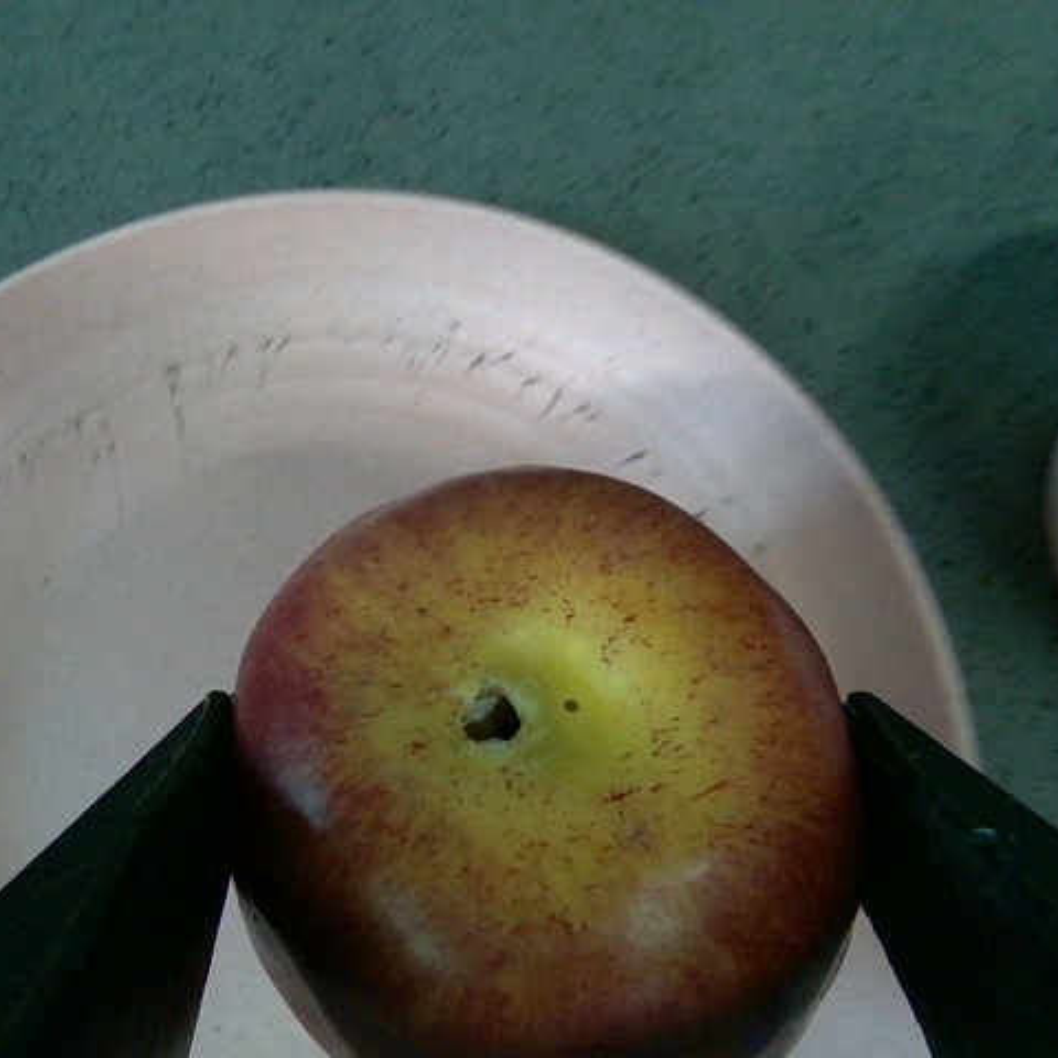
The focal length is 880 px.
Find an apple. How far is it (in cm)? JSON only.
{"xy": [549, 810], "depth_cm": 7.8}
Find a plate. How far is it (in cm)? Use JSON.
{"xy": [31, 541], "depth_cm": 18.6}
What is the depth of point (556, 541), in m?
0.091
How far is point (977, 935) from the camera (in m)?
0.075
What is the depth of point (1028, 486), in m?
0.190
